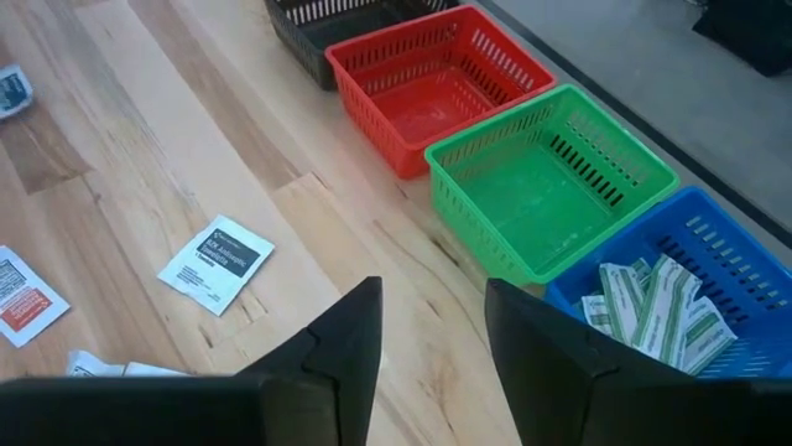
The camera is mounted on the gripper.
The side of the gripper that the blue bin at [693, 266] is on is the right.
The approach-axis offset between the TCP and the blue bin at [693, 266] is 6.8 in.
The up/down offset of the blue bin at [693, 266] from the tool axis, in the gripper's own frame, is 3.1 in down.
